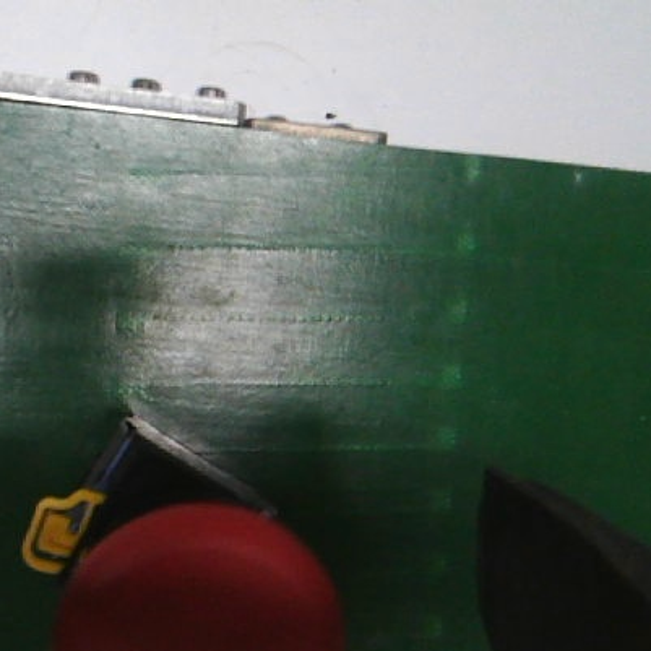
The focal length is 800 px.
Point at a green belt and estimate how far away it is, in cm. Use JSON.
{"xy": [268, 293], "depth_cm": 17.6}
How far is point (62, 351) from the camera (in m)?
0.17
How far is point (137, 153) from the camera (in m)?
0.17
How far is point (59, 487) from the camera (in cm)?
17.2
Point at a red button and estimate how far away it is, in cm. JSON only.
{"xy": [200, 635], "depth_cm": 12.4}
